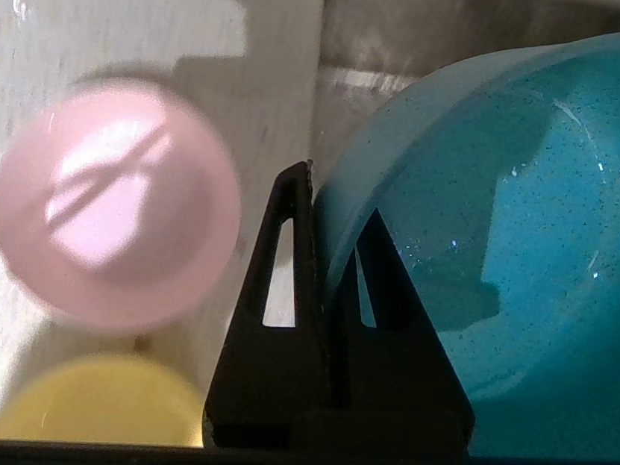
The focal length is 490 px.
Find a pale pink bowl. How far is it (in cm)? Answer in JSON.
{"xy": [118, 183], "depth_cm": 26.9}
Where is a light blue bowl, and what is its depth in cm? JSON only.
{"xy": [545, 167], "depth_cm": 14.8}
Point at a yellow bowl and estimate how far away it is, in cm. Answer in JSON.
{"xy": [111, 398], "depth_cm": 27.6}
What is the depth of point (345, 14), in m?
0.302
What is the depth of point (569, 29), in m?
0.331
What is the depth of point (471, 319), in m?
0.161
